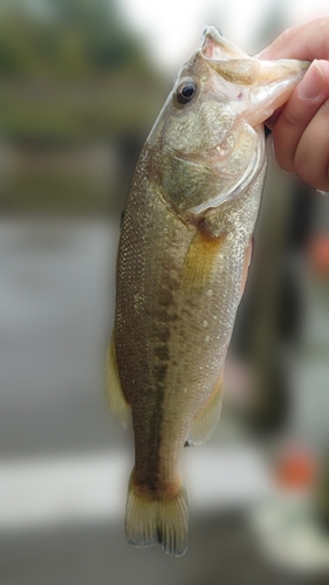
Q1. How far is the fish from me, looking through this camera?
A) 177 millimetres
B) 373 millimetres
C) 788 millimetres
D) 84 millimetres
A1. B

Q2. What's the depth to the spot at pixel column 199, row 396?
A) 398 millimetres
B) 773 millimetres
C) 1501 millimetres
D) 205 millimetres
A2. A

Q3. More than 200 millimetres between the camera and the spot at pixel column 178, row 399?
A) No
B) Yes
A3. B

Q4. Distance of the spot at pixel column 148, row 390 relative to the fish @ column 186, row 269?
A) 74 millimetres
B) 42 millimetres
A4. A

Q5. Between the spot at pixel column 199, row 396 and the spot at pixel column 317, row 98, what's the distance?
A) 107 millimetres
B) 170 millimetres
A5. B

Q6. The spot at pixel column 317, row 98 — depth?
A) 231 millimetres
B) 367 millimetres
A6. B

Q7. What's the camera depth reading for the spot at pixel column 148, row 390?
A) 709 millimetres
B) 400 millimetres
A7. B

